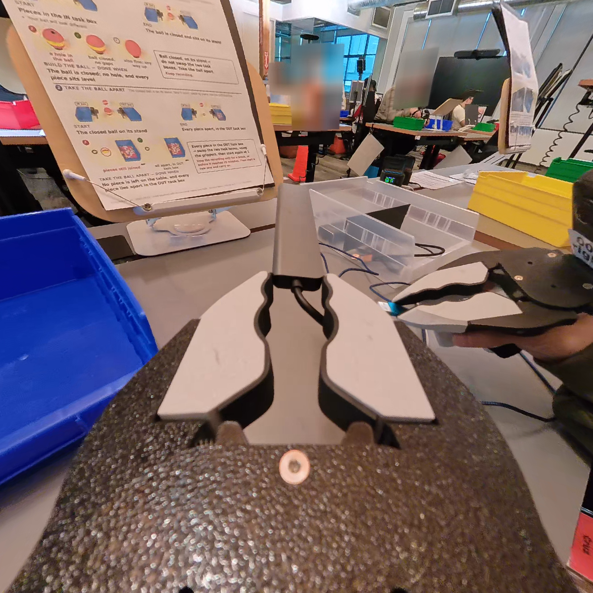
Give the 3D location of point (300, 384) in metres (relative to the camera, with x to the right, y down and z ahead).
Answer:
(0.004, 0.098, 0.274)

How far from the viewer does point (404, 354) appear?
0.08 metres

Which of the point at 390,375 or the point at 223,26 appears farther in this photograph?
the point at 223,26

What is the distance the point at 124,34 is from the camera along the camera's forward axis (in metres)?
0.34

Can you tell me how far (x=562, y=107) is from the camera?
4719mm

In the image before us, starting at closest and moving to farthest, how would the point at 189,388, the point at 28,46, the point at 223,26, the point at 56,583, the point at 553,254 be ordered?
the point at 56,583, the point at 189,388, the point at 553,254, the point at 28,46, the point at 223,26

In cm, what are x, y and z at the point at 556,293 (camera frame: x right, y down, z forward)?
(20.8, -0.2, 19.9)

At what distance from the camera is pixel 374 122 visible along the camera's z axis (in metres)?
3.33

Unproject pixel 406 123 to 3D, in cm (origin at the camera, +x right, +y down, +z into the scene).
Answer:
(126.4, -199.6, 286.3)

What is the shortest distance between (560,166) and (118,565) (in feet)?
5.54

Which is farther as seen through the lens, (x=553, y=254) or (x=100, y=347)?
(x=100, y=347)

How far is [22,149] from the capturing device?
114.3 centimetres

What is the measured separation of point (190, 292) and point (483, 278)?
36.9 cm

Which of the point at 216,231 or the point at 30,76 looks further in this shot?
the point at 216,231

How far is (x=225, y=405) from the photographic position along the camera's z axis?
6.4 cm

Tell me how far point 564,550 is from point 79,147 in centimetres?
61.9

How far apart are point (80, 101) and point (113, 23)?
0.12m

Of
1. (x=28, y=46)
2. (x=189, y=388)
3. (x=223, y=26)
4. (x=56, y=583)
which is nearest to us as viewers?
(x=56, y=583)

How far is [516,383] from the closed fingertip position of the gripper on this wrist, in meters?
0.33

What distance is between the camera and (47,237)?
33.6cm

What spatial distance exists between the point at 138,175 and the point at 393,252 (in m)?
0.40

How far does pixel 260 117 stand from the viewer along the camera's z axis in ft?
1.52

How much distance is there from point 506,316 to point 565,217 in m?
0.60

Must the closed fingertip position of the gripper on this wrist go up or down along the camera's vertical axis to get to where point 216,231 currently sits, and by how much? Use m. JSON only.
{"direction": "up", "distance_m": 0.130}

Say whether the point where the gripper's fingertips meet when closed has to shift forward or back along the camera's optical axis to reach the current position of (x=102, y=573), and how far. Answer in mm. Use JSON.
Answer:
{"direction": "back", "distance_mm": 106}

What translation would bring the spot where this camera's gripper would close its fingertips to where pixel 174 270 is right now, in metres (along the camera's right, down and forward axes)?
(-0.208, -0.033, 0.280)

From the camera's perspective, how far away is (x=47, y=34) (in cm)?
29.4
